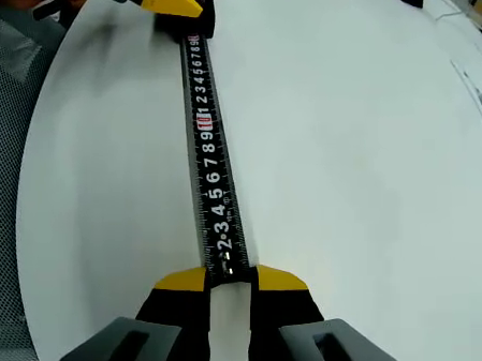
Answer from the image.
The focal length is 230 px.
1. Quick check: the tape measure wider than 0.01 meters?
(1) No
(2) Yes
2
